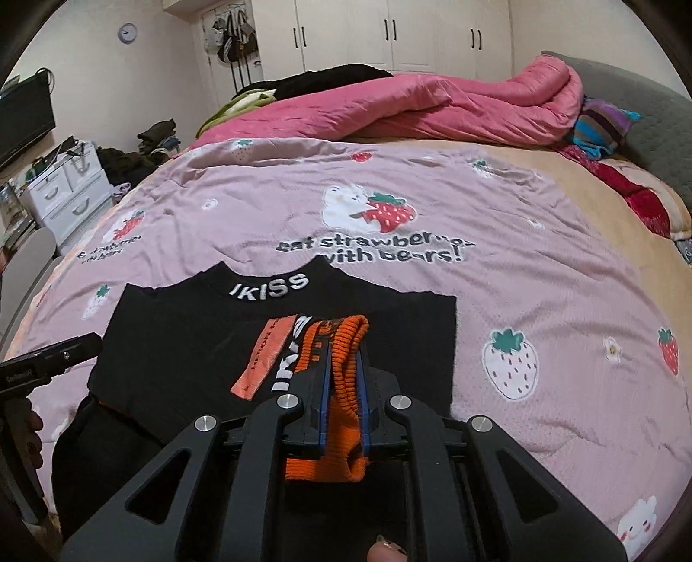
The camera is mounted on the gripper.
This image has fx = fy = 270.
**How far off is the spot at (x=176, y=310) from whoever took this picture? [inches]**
about 10.5 inches

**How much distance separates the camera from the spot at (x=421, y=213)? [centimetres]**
about 37.7 centimetres

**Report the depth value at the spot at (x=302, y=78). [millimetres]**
about 792 millimetres

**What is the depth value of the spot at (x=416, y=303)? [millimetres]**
about 243 millimetres

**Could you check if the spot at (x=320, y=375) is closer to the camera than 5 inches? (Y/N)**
Y

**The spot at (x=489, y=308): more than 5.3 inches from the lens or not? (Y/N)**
Y

